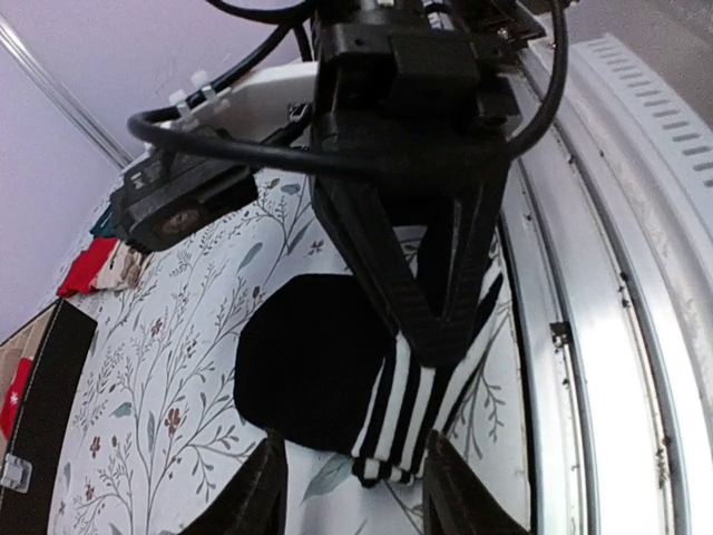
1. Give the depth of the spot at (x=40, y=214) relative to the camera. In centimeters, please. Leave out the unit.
55.3
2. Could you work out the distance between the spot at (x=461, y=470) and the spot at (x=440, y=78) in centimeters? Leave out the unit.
10.2
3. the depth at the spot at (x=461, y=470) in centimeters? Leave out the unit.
7.3
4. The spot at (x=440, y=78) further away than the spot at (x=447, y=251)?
No
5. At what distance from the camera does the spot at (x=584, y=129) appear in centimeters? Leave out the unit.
17.0
